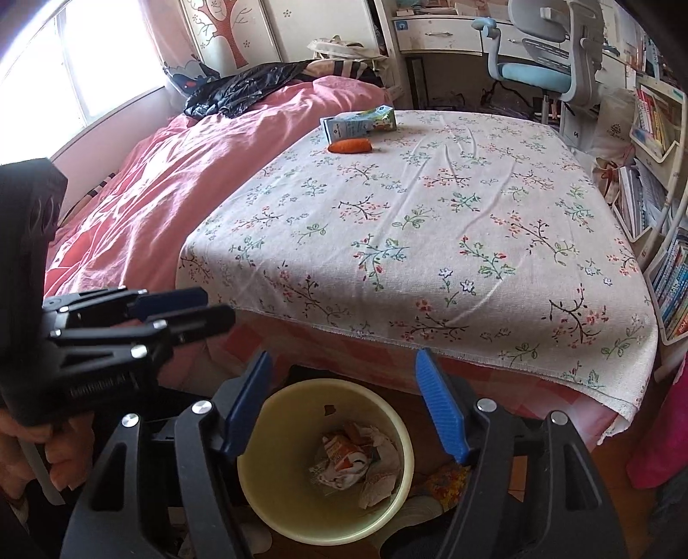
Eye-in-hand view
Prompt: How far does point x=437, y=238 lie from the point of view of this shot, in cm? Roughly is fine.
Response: Looks like 20 cm.

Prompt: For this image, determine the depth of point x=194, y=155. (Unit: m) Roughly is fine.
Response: It's 0.40 m away.

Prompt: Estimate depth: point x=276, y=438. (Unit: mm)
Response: That's 343 mm.

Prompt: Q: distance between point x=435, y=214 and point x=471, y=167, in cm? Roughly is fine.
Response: Around 12 cm.

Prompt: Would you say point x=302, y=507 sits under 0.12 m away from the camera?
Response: No

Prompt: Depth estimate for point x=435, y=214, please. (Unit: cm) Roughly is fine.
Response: Approximately 22 cm.

